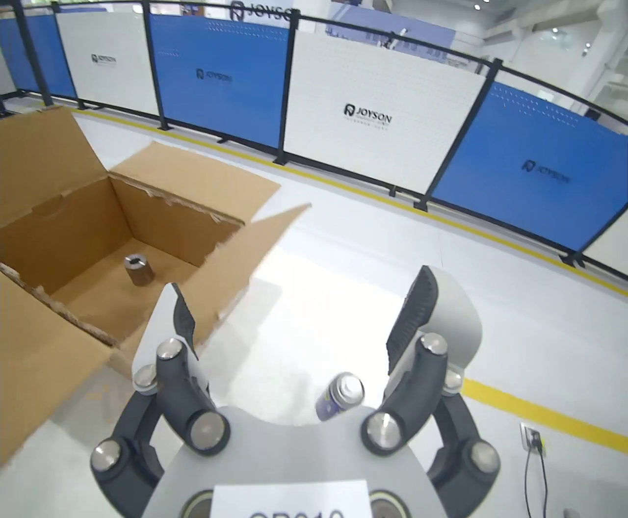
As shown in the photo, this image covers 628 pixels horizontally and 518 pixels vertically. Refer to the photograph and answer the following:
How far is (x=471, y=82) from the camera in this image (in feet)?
5.117

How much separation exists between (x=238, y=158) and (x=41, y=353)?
2.417m

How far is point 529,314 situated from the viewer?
55.93 inches

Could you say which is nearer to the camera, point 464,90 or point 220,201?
point 220,201

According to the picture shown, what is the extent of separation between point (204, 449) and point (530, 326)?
1932 mm

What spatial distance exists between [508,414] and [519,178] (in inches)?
72.11

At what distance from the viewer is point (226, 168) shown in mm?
436

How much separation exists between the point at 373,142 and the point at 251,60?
1.301 m

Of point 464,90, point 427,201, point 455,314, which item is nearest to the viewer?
point 455,314

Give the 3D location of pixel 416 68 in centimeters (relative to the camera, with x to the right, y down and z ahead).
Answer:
(85.3, -146.3, 162.9)

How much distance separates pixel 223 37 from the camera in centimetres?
190.5

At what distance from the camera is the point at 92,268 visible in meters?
0.449

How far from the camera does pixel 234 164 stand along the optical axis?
7.226 feet

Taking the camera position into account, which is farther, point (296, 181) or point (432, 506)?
point (296, 181)

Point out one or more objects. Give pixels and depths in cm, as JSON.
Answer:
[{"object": "metal cylinder", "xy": [139, 269], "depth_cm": 41.0}, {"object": "can", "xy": [341, 394], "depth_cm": 27.5}]

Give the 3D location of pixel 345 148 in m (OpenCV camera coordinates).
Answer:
(0.391, -1.081, 2.177)

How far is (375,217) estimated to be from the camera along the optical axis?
192.8 centimetres

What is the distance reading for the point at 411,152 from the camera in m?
1.995
